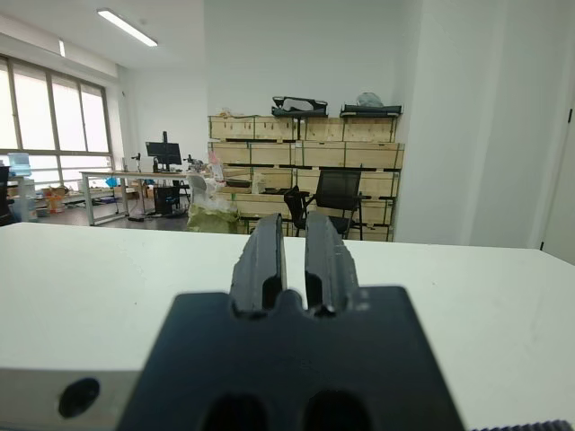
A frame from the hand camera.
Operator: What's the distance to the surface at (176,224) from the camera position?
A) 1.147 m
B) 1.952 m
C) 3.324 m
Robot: C)
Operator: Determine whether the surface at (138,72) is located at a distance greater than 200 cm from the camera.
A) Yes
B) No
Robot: A)
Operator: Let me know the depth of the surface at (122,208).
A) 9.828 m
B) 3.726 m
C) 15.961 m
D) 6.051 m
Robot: B)
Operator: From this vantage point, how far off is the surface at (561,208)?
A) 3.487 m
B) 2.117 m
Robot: B)
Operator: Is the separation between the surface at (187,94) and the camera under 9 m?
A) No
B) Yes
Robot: B)
